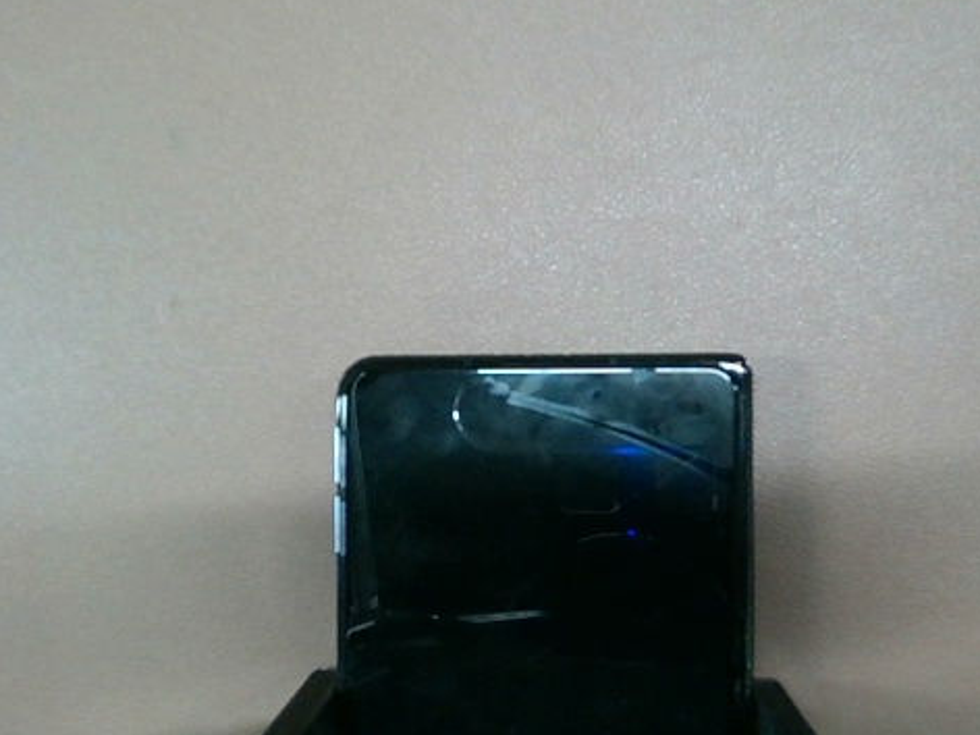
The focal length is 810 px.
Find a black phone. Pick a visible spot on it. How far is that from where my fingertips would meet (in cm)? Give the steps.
Where the fingertips would meet: at (549, 703), depth ≈ 16.4 cm
Black phone: at (545, 513), depth ≈ 13.2 cm
Forward = object depth − fingertip depth = 13.2 − 16.4 = -3.2 cm
Right of the fingertips ≈ 0.1 cm
Down from the fingertips ≈ -4.3 cm
Straight-line distance = √(forward² + right² + down²) = √((-3.2)² + 0.1² + (-4.3)²) = 5.4 cm
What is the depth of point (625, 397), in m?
0.132
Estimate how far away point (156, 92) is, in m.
0.150
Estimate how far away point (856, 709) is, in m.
0.142
